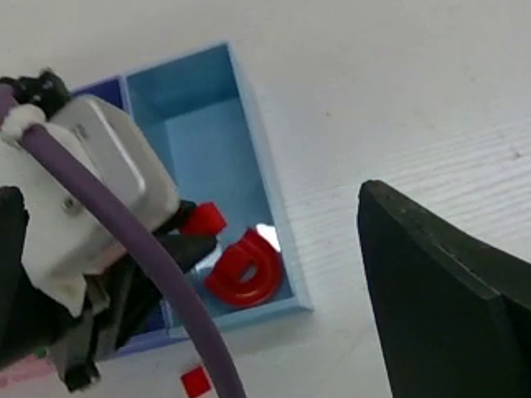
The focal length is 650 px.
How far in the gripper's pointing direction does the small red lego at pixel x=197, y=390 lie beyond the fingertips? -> approximately 2.0 inches
